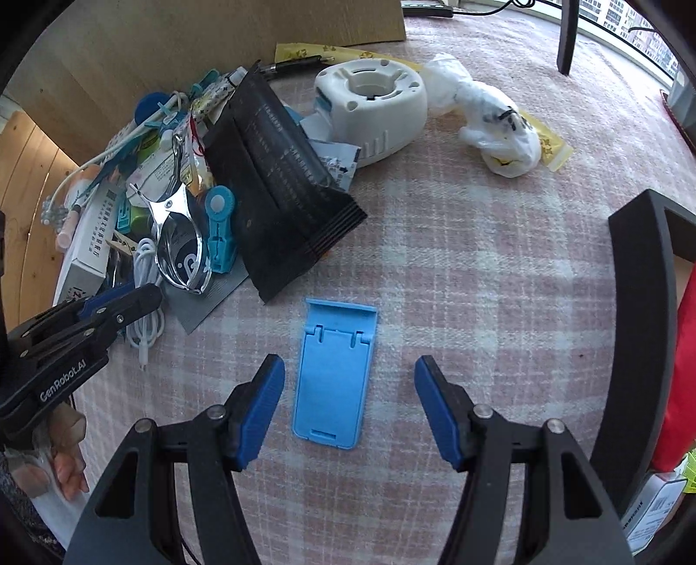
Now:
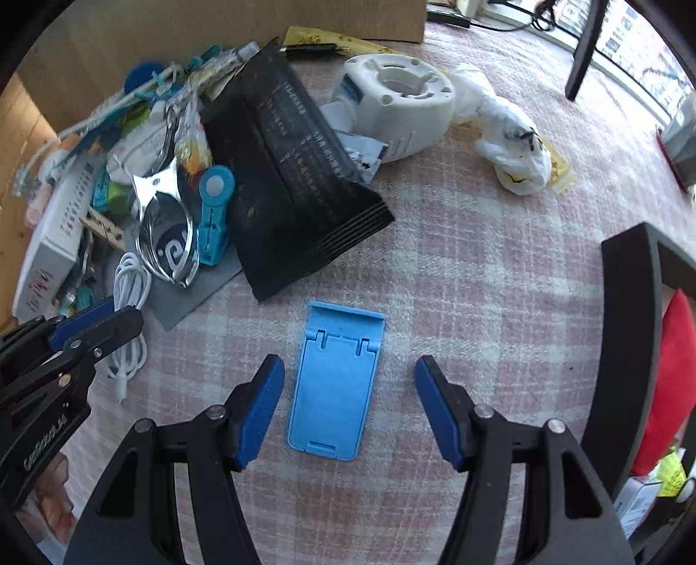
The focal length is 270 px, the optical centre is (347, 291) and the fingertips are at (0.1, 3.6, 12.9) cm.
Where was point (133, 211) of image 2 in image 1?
[153, 231]
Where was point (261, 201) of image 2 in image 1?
[256, 212]
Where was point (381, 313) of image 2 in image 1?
[374, 306]
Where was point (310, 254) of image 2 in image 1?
[299, 256]
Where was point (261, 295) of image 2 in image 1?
[265, 297]
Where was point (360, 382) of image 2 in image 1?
[356, 373]
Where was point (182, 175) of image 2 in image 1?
[191, 196]
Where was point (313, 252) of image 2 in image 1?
[301, 254]
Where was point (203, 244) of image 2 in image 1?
[213, 254]
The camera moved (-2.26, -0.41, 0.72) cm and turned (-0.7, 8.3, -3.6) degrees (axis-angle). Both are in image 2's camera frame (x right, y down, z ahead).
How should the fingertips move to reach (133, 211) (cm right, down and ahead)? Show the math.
Same point in image 1: (153, 231)
Lens distortion: too large to triangulate
Estimated depth: about 12.4 cm
Right of the camera: about -13.5 cm
Down from the camera: about -5.0 cm
From the fingertips = (right, down, depth) - fingertips = (-13.5, -5.0, 12.4) - (0.1, 3.6, 12.9) = (-13.6, -8.6, -0.5) cm
If I closed now, would that point be between the fingertips? no
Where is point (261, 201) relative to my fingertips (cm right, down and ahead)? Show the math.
Same point in image 1: (256, 212)
Lens distortion: small
Without the rotation = (256, 212) rotated by (0.7, -8.3, 3.6) degrees = (215, 196)
Parallax in x = 215 - 261 = -46 px
Pixels from centre = 215 - 347 = -132 px
Depth = (focal length * move right - pixels from centre * move ahead) / parallax = (270 * (-2.26) - (-132) * 0.72) / (-46) = (-610.2 - (-95.04)) / (-46) = -515.16 / (-46) = 11.2 cm
Right of the camera: about -3.9 cm
Down from the camera: about -4.1 cm
From the fingertips = (right, down, depth) - fingertips = (-3.9, -4.1, 11.2) - (0.1, 3.6, 12.9) = (-4.0, -7.7, -1.7) cm
If I closed now, would that point be between the fingertips? no
